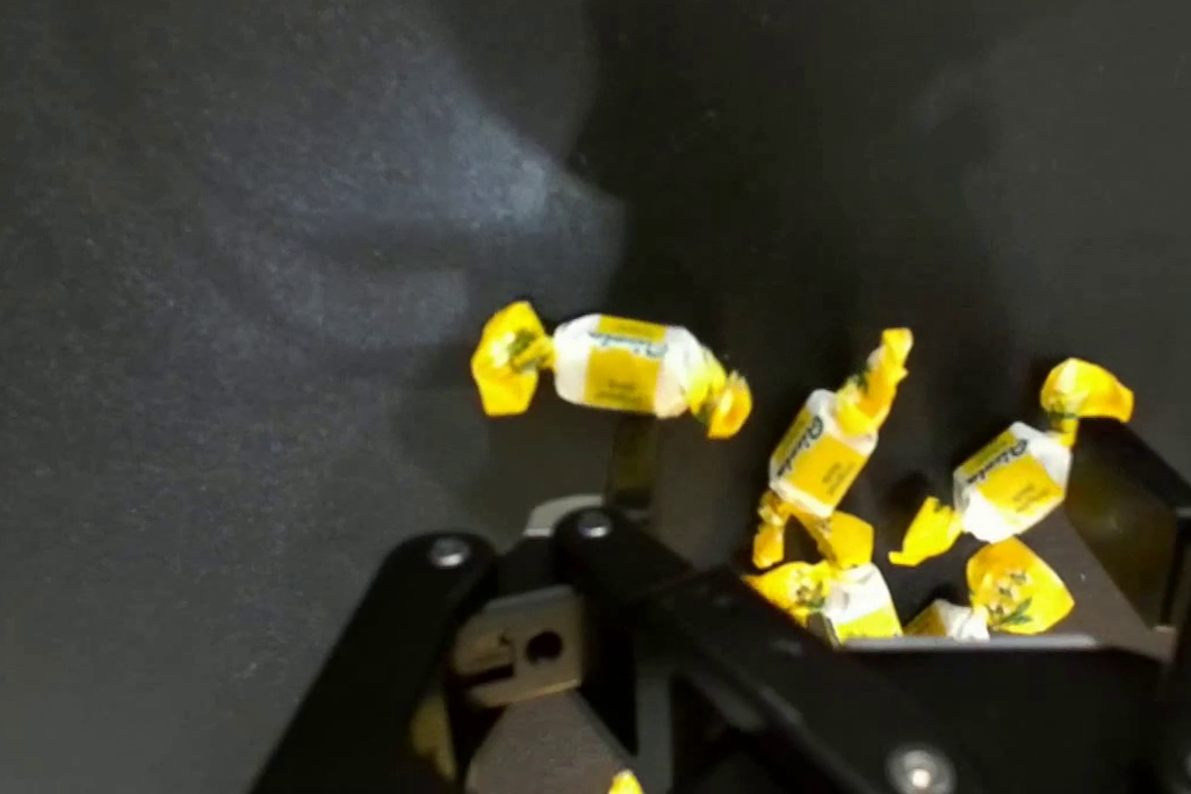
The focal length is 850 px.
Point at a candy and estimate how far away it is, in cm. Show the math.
Position in the image: (632, 366)
Opposite edges: (473, 355), (745, 382)
Span in pixels = sqrt((745 - 473)**2 + (382 - 355)**2) = 273 px
Physical span ~ 5.1 cm
Distance from the camera = focal length * physical span / span in pixels = 850 * 5.1 / 273 = 15.9 cm
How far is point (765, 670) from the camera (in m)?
0.083
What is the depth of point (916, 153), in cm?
15.9
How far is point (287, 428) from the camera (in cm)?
16.5
